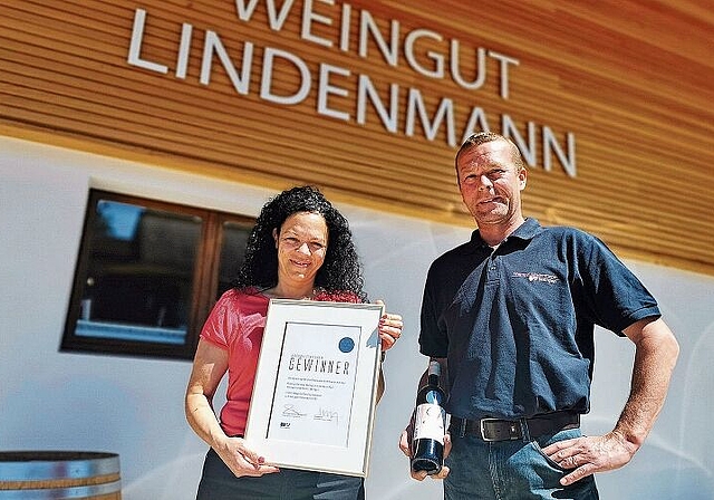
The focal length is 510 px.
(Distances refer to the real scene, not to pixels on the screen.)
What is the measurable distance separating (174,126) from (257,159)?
1.71 feet

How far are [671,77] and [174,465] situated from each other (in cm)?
526

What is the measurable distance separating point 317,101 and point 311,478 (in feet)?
8.67

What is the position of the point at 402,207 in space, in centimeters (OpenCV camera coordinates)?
(32, -30, 359)

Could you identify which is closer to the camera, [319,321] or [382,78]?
[319,321]

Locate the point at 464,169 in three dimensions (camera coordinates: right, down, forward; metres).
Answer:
(0.34, -0.26, 1.64)

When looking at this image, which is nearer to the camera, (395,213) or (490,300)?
(490,300)

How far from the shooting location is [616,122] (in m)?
4.54

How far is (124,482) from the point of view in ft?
8.89

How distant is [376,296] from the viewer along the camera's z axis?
3.49 meters

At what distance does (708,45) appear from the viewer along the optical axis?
16.6 feet

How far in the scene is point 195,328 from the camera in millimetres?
3084

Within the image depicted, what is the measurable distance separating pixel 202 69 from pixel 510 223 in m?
2.41

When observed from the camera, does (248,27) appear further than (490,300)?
Yes

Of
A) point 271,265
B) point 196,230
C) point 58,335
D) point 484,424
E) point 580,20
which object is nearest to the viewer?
point 484,424

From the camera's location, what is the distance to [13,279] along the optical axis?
2.66 meters

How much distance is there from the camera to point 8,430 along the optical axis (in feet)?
8.30

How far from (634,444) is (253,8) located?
340cm

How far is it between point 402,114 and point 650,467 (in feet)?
11.0

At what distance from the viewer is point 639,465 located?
157 inches

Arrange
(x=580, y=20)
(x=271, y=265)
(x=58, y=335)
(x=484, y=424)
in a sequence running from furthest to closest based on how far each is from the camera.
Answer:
1. (x=580, y=20)
2. (x=58, y=335)
3. (x=271, y=265)
4. (x=484, y=424)

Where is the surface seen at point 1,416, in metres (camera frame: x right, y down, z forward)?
(-1.75, 0.82, 2.53)

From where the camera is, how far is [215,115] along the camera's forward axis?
3.22m
